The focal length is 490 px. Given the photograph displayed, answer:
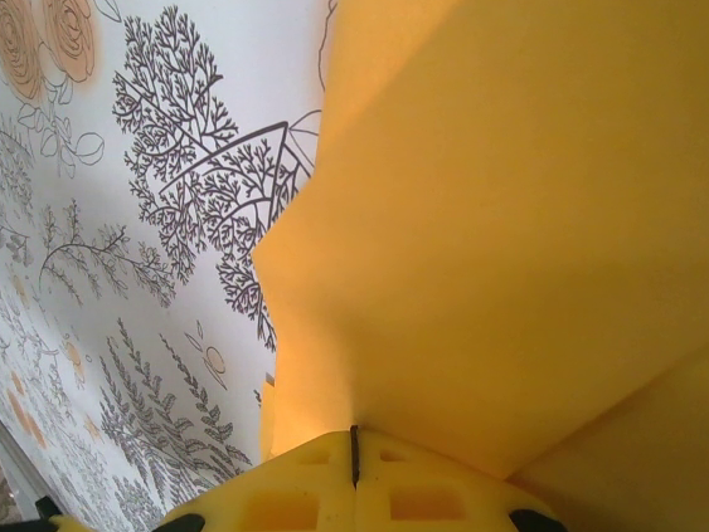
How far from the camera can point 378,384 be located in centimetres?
8.3

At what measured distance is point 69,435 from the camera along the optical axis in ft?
0.90

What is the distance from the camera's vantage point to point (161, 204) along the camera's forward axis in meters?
0.12

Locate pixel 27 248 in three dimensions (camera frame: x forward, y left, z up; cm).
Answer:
(20.8, 14.1, 0.8)

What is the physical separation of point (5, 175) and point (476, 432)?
0.21m

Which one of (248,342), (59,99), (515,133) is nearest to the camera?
(515,133)

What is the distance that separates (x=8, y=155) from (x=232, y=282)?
0.455 ft

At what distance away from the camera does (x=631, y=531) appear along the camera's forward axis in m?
0.06

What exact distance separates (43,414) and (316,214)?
31.9 cm

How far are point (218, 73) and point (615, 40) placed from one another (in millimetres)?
65

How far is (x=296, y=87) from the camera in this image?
76mm

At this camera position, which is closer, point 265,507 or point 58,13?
point 265,507

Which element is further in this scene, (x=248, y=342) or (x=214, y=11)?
(x=248, y=342)

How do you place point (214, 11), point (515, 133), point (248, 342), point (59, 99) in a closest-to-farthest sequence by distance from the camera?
point (515, 133) < point (214, 11) < point (248, 342) < point (59, 99)

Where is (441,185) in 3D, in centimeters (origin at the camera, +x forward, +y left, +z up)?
(6.3, -1.1, 1.0)

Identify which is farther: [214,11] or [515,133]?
[214,11]

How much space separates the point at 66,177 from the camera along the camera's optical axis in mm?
151

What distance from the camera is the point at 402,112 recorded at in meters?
0.06

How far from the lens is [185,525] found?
59 millimetres

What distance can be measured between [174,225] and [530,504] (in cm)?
9.3

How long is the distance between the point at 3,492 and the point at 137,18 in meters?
0.71

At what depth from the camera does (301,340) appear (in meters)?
0.09

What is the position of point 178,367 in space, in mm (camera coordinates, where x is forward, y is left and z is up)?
(141, 51, -29)
